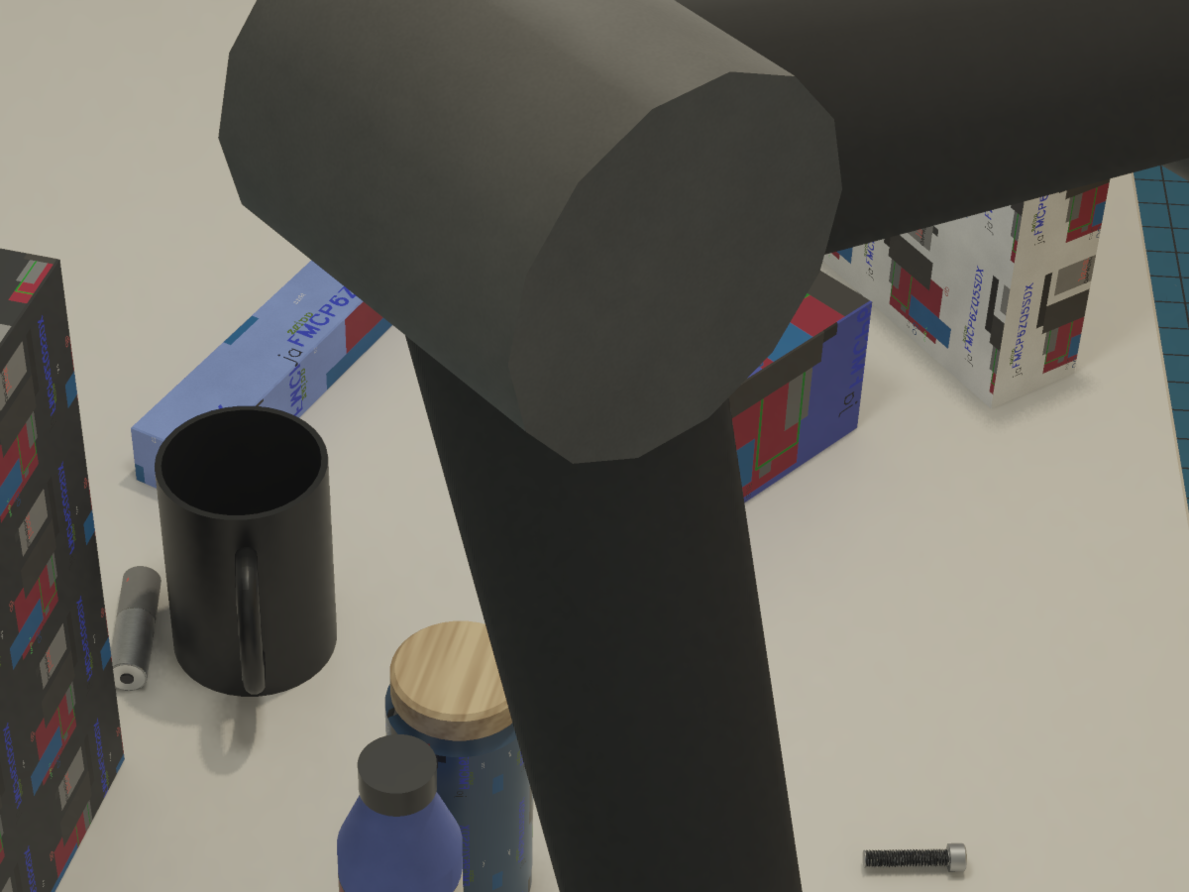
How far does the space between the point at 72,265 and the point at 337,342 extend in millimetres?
181

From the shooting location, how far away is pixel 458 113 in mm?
509

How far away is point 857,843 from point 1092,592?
20.5 cm

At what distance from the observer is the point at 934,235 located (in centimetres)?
140.8

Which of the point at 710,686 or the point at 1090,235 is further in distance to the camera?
the point at 1090,235

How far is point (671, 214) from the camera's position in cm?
51.4

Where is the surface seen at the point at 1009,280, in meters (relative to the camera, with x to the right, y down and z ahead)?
(0.209, -0.083, 1.365)

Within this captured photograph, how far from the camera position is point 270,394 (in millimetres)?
1362

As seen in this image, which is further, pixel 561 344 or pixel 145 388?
pixel 145 388

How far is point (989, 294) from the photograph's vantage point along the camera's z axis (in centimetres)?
138.4

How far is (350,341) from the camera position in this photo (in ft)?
4.66

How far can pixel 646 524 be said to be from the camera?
594 millimetres

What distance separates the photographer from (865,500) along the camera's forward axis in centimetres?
136.4

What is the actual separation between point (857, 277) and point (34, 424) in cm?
58.0

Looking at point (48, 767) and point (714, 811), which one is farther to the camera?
point (48, 767)

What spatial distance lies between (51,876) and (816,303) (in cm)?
46.8

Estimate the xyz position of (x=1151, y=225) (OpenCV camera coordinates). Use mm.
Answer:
(529, -209, 2571)
